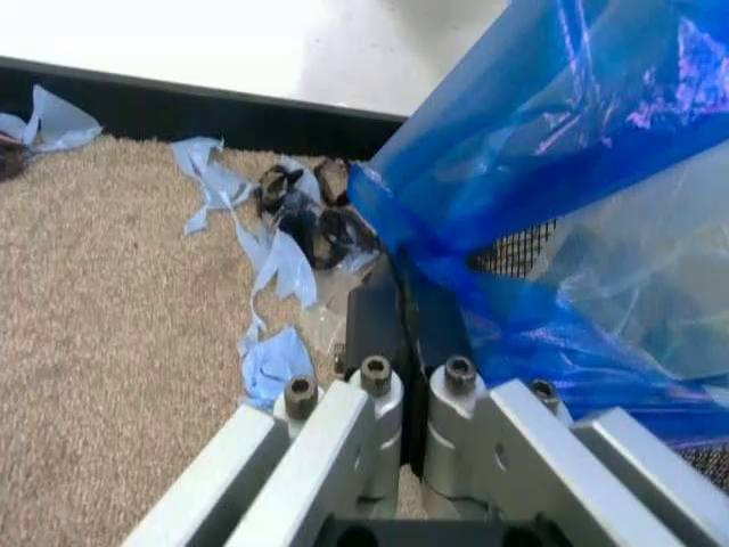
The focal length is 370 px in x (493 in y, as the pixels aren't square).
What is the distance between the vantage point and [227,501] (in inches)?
2.43

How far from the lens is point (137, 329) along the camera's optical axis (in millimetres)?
276

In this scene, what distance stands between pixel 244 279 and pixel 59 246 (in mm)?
145

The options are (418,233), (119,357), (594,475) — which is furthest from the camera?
(119,357)

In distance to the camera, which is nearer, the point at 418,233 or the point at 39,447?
the point at 418,233

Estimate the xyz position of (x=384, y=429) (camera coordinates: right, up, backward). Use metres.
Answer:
(0.005, -0.027, -0.085)

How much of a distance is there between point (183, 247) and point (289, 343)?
0.389 ft

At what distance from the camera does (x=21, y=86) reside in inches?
12.70

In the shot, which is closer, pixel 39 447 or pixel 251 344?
pixel 39 447

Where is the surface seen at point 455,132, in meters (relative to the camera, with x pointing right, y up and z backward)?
(0.027, 0.031, -0.110)

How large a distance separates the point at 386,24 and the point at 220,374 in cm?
30.1

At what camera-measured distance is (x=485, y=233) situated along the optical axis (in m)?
0.114

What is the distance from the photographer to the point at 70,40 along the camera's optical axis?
1.045 ft

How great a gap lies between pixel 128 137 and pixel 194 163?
67 millimetres

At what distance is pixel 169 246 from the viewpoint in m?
0.322

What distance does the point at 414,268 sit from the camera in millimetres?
120

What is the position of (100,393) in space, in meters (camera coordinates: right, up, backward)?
(-0.176, -0.061, -0.246)

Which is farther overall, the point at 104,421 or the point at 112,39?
the point at 112,39

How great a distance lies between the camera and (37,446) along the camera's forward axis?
8.68 inches

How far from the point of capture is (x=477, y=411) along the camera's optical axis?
7.8 cm

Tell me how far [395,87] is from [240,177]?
18.9cm

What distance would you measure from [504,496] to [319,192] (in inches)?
13.39

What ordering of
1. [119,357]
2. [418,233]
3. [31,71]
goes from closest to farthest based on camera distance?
[418,233]
[119,357]
[31,71]
